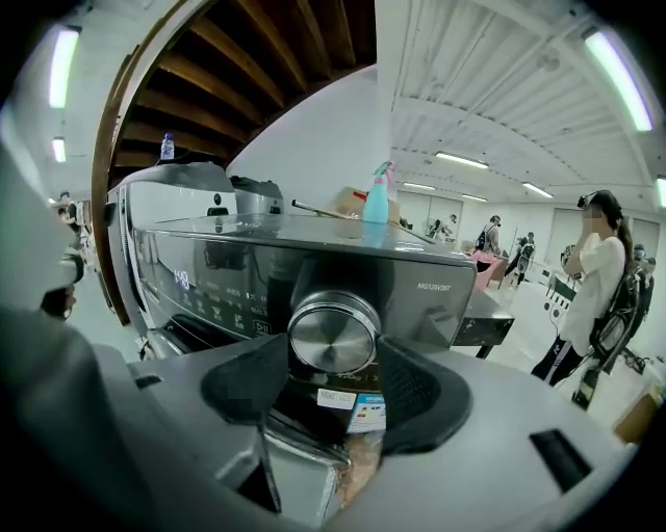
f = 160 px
Depth reading at the point at (318, 354), in centimeters?
approx. 9.5 centimetres
Which of the two, the point at (306, 139) or the point at (408, 126), is further from the camera?
the point at (408, 126)
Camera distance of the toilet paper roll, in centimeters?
No toilet paper roll in view, so I can't say.
At which pixel can you see the dial, and how far away, in centimeters?
(333, 334), 9.1 centimetres
camera to the blue spray bottle distance pls
(in centimeters)
approx. 46.8 centimetres
